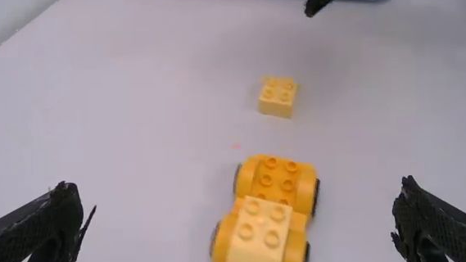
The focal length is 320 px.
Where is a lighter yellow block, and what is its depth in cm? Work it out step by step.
Pixel: (255, 255)
Endpoints: (233, 237), (284, 247)
Size in pixels = √((284 − 233)² + (247 − 237)²) = 52 px
True size ≈ 3.1 cm
Depth = focal length × true size / size in pixels = 320 × 3.1 / 52 = 19.1 cm
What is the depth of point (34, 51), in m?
0.44
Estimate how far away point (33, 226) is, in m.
0.07
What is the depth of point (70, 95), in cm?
36.2
